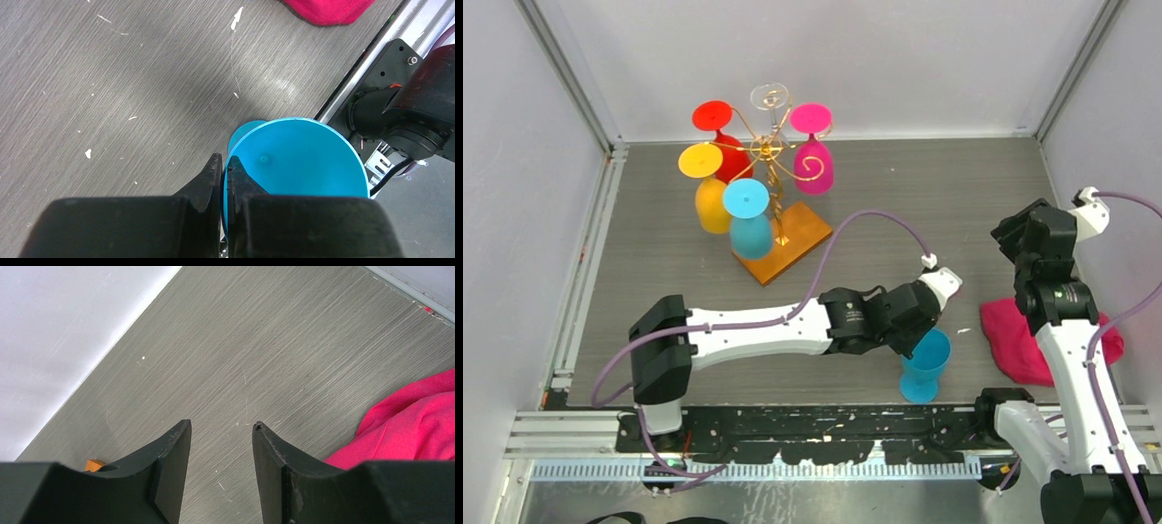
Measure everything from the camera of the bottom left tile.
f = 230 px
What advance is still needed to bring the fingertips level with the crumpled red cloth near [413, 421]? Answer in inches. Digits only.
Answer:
1.7
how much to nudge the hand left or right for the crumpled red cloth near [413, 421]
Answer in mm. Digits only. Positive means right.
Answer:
+187
